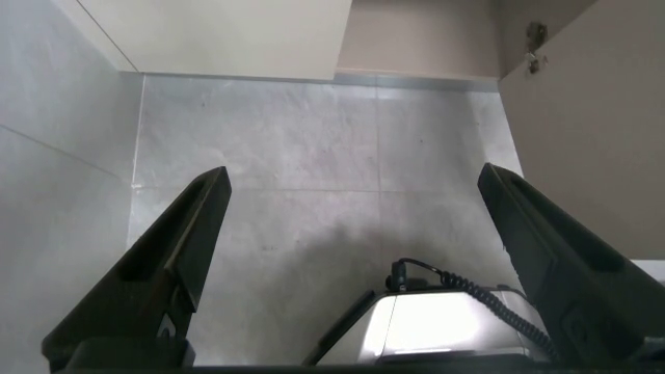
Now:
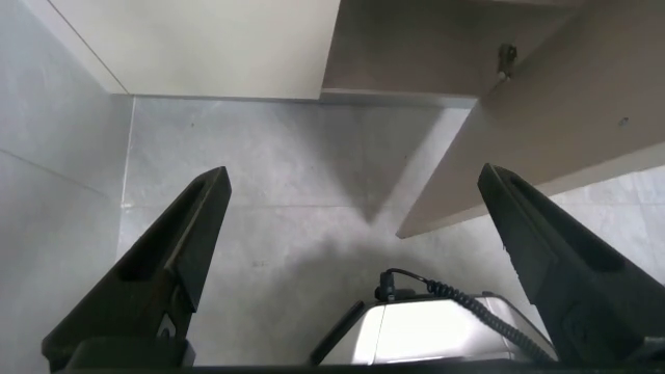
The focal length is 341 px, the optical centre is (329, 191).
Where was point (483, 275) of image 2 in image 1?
[499, 265]
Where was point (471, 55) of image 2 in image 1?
[495, 34]
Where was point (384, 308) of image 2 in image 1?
[395, 298]
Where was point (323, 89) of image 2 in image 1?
[338, 69]
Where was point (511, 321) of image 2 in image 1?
[527, 316]
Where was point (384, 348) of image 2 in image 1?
[394, 338]
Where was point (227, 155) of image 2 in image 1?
[237, 136]
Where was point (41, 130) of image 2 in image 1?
[48, 108]
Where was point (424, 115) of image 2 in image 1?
[442, 98]
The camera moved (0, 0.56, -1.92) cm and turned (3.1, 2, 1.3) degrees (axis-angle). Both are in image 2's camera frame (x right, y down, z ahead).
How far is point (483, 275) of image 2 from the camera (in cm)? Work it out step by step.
In image 1: (499, 265)
Lens distortion: small
Without the rotation = (499, 265) rotated by (-3.1, -2, -1.3) degrees = (488, 279)
Parallax in x = 488 - 483 = 5 px, too small to triangulate
Estimated depth: about 83.1 cm
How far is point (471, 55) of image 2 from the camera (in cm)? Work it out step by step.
In image 1: (495, 34)
Lens distortion: small
Without the rotation = (495, 34) rotated by (-3.1, -2, -1.3) degrees = (474, 55)
Parallax in x = 474 - 471 = 3 px, too small to triangulate
Estimated depth: about 80.6 cm
